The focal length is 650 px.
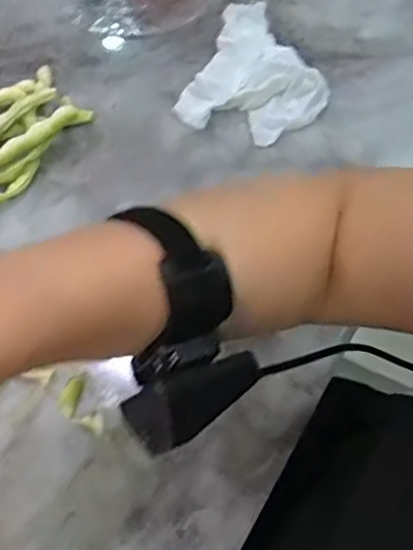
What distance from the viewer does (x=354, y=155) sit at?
0.56 meters

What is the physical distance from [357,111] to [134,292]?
0.39 m

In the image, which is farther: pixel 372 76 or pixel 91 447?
pixel 372 76

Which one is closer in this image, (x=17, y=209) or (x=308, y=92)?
(x=17, y=209)

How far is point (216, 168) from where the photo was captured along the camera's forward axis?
0.54m

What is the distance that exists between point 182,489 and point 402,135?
36.1cm

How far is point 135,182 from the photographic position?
0.53 m

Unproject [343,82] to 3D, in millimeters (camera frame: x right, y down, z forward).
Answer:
(125, -177, 595)

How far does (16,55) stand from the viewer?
587mm

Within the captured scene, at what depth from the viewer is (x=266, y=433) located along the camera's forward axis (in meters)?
0.45

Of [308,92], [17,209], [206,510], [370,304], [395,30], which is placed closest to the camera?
[370,304]

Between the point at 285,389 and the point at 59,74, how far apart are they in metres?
0.34

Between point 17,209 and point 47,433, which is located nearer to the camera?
point 47,433

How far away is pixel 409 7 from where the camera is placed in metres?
0.65

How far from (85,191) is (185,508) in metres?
0.25

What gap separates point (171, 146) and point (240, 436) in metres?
0.24

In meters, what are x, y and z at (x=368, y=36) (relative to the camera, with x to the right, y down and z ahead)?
(0.156, -0.232, 0.627)

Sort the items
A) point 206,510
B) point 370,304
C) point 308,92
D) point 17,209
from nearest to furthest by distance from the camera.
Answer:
point 370,304 < point 206,510 < point 17,209 < point 308,92

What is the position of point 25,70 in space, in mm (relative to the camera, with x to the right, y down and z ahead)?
(-167, -189, 580)

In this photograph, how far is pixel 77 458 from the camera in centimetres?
42.7

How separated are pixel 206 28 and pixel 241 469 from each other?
0.41 meters

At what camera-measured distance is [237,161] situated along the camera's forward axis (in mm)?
541

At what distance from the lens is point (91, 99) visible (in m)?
0.57
